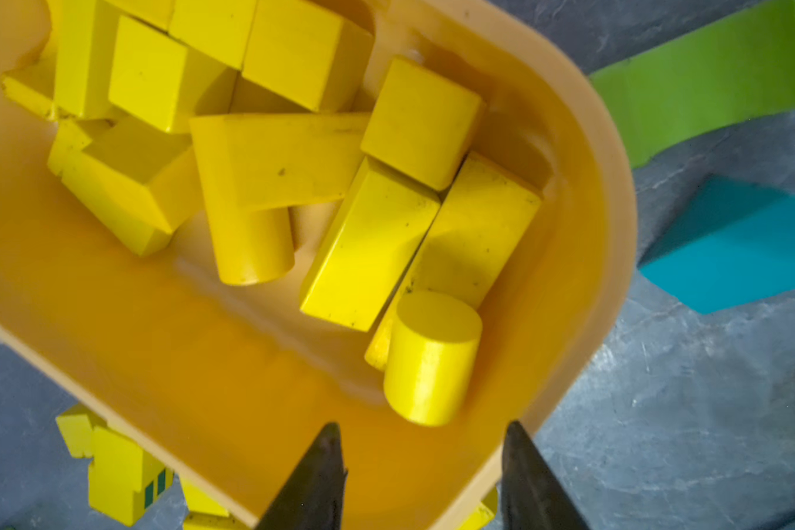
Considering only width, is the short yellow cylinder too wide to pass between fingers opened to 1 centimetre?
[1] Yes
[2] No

[1] Yes

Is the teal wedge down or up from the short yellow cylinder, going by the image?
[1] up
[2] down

[1] up

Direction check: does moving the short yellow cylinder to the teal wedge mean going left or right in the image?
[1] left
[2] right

[2] right

